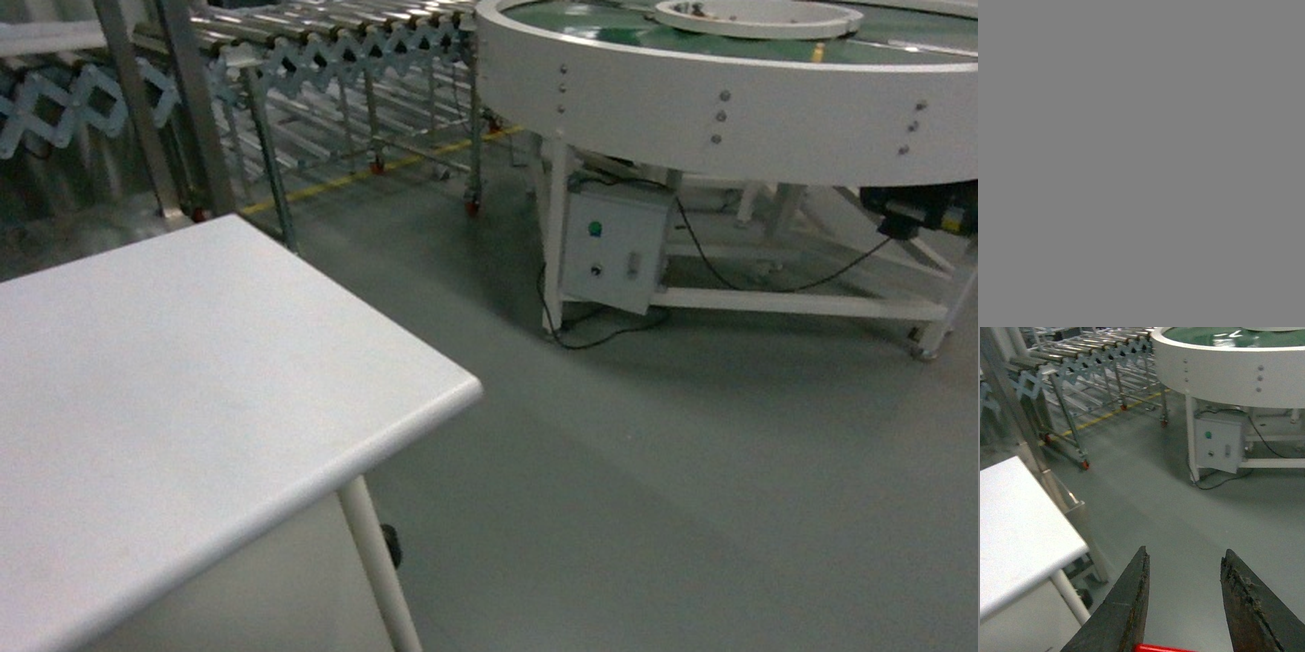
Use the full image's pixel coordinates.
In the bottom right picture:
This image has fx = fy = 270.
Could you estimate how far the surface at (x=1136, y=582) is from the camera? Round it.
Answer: 8cm.
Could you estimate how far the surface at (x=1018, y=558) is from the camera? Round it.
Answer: 50cm.
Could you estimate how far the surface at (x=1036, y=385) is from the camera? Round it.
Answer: 171cm.
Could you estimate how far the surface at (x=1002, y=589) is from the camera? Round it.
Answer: 45cm.
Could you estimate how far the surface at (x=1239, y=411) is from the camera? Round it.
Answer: 147cm.
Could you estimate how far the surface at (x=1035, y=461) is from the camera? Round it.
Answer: 123cm.
